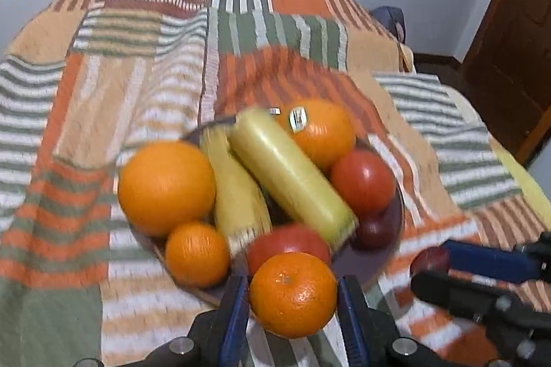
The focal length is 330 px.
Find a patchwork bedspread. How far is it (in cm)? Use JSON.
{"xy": [202, 49], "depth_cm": 34.7}
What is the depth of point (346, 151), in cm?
24.1
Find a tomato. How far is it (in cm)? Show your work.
Pixel: (292, 237)
Opposite edges: (246, 252), (325, 242)
Size in pixels = √((325 - 246)² + (252 - 242)²) = 80 px
Real size ≈ 4.5 cm
Depth = focal length · real size / size in pixels = 330 · 4.5 / 80 = 18.6 cm
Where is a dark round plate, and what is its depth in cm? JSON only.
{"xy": [366, 266], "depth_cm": 20.8}
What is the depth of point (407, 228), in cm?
24.9
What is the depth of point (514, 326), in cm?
9.7
